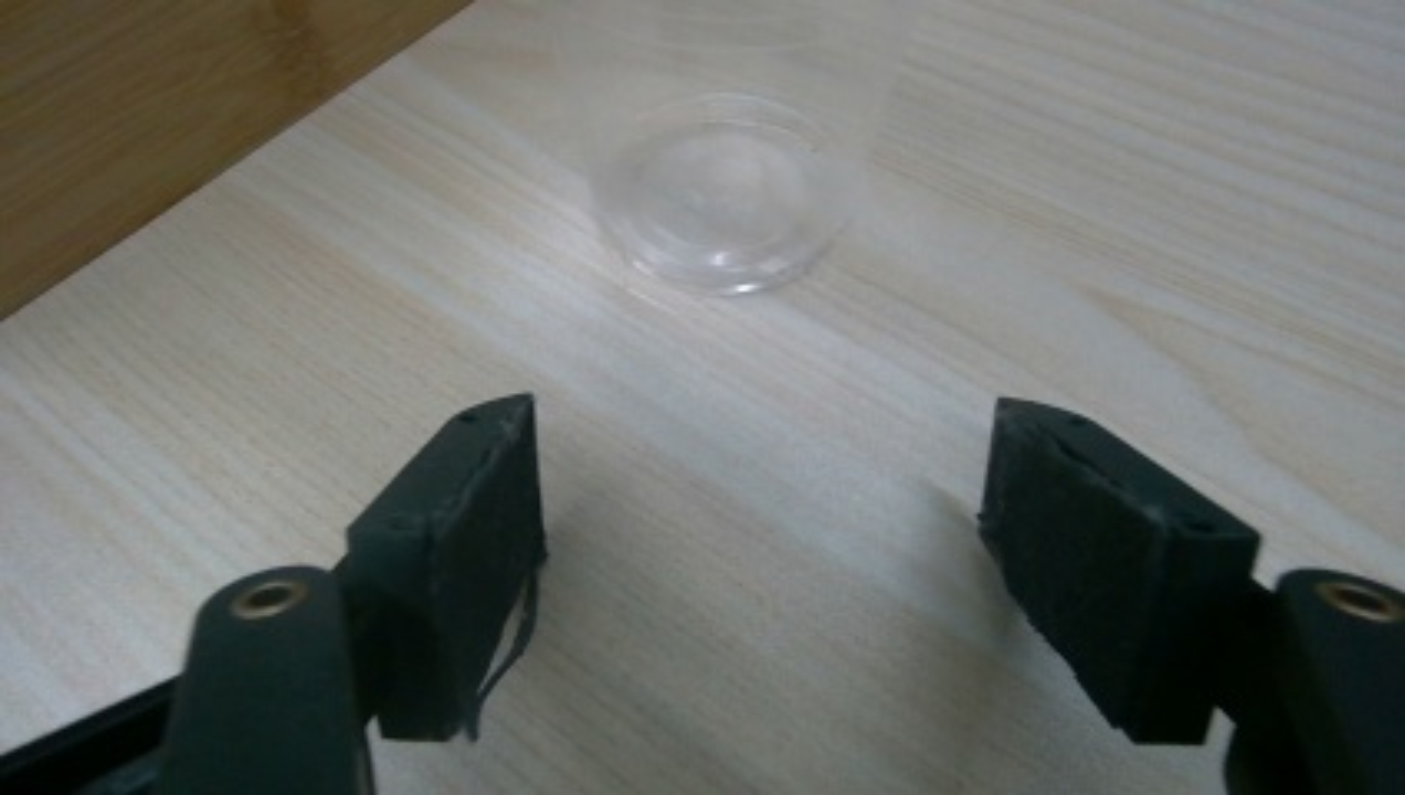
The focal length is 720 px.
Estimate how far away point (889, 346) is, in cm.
12.4
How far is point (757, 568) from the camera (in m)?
0.103
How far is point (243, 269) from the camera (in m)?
0.132
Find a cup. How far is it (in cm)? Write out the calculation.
Location: (753, 200)
Opposite edges: (584, 147), (869, 147)
Apparent span = 869 - 584 = 285 px
Physical span ≈ 5.8 cm
Depth = focal length · physical span / apparent span = 720 · 5.8 / 285 = 14.7 cm
